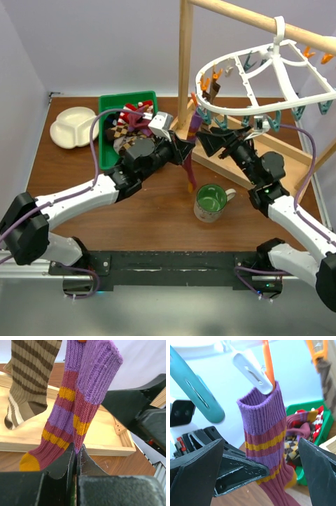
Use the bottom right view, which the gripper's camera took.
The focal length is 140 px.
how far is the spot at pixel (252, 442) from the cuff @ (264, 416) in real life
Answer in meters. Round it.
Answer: Somewhere around 0.04 meters.
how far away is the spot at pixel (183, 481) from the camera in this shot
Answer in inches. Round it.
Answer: Maybe 3 inches.
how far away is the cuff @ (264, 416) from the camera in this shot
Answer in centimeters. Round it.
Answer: Approximately 17 centimeters.
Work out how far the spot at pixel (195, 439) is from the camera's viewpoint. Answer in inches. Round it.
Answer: Estimated at 8 inches.
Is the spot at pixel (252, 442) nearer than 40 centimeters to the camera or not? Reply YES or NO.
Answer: YES.
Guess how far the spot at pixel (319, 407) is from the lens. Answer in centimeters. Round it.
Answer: 50 centimeters from the camera.
